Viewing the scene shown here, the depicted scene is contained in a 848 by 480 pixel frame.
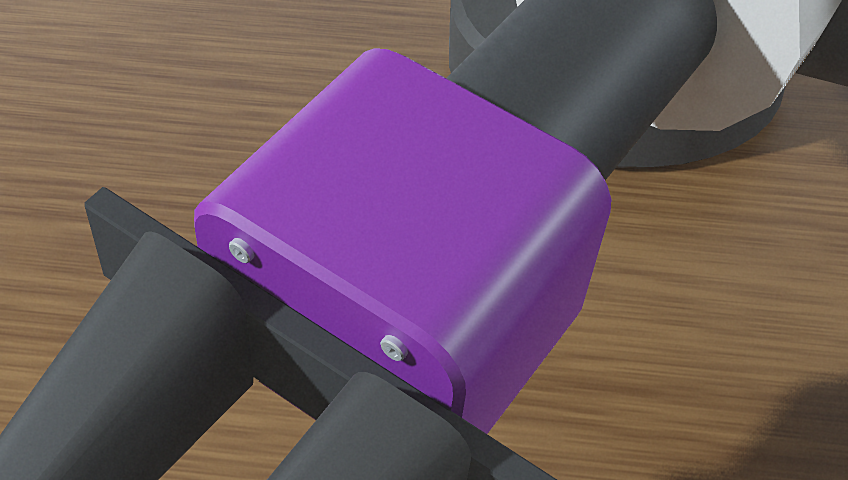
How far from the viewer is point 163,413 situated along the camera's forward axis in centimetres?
20.9

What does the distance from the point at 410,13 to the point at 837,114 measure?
0.607 ft

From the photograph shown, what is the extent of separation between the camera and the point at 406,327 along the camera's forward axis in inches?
7.80

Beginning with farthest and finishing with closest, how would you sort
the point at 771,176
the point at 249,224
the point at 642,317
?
the point at 771,176
the point at 642,317
the point at 249,224

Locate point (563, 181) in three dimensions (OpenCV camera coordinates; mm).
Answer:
(26, -11, 219)

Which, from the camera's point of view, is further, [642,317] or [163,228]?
[642,317]

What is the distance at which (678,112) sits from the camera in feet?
1.018

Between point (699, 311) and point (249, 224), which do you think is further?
point (699, 311)

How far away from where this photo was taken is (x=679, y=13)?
267mm

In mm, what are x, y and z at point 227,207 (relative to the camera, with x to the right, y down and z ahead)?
(-35, -6, 210)

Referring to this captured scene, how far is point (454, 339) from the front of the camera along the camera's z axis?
0.651ft

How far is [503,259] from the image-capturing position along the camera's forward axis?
8.18 inches

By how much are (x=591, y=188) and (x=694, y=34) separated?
0.070 m

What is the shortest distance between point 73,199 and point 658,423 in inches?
8.70

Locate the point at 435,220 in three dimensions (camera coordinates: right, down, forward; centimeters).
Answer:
(0.2, -0.3, 21.1)

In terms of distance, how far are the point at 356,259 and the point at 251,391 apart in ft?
0.555

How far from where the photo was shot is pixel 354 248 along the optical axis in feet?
0.677

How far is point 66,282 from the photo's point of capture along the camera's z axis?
0.397 metres

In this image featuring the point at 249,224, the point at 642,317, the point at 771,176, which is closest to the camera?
the point at 249,224

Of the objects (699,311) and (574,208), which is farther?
(699,311)

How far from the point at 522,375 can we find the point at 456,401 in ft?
0.117

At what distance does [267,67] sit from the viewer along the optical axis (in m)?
0.490
